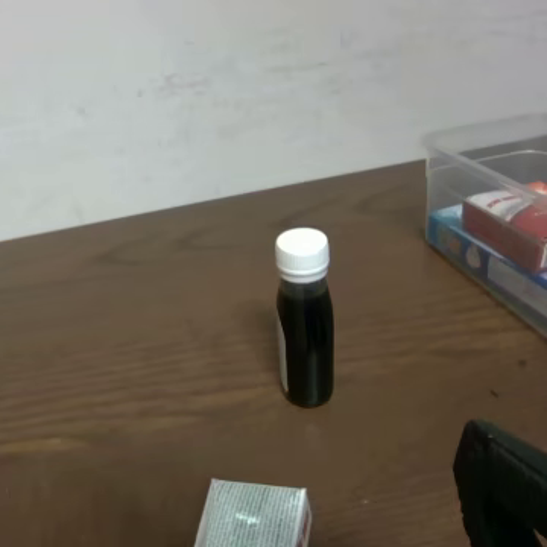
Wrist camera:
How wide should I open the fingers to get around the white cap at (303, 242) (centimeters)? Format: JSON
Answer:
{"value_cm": 3.0}
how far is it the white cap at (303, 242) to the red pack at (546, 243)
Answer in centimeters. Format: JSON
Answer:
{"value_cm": 17.4}
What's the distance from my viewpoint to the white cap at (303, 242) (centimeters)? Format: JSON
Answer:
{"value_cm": 27.8}
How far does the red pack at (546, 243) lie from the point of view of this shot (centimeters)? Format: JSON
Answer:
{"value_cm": 32.1}
